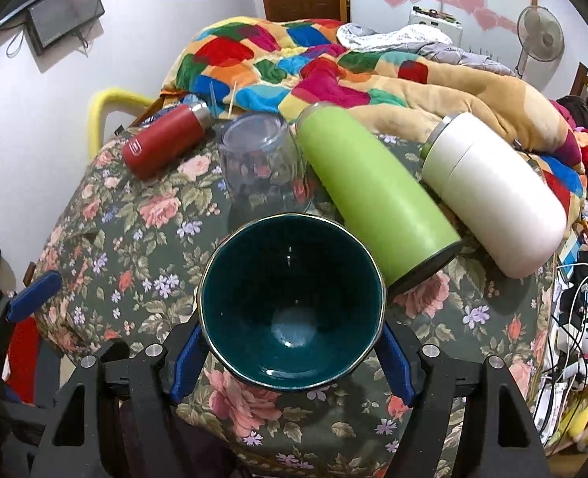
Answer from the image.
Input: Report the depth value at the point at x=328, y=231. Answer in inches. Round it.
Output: About 4 in
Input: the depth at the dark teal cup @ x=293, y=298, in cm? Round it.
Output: About 14 cm
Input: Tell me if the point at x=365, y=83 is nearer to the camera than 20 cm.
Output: No
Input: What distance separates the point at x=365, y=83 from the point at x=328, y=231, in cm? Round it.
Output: About 54 cm
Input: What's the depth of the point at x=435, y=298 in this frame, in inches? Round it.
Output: About 7 in
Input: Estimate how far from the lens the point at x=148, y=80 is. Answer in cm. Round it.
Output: About 105 cm
